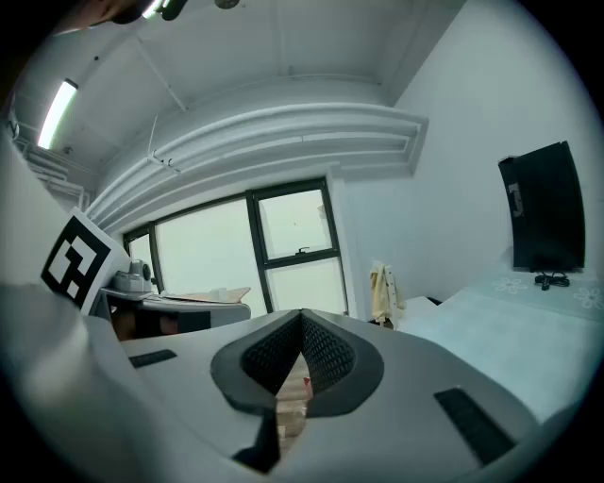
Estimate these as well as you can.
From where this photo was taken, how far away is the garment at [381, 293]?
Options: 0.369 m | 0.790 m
0.790 m

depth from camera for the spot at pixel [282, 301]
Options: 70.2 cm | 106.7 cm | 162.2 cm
162.2 cm

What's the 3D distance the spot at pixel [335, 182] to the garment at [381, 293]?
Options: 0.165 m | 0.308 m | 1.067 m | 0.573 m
1.067 m

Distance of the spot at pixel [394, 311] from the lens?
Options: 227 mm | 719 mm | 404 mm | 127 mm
719 mm

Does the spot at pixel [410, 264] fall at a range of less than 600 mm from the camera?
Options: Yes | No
No

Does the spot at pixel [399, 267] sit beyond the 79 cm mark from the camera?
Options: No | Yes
Yes

